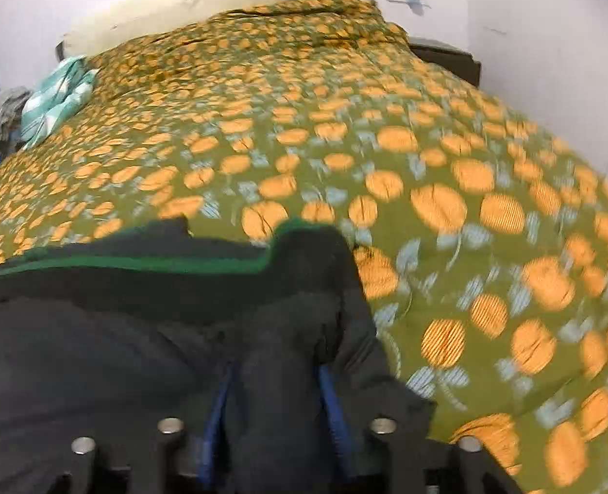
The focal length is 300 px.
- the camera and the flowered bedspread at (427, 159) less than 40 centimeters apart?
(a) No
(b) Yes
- b
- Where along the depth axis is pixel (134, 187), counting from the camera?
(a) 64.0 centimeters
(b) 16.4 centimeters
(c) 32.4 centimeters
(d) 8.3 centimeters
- c
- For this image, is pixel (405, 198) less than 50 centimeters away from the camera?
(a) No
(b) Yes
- b
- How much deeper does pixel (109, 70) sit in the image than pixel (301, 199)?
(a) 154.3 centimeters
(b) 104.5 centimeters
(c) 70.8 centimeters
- c
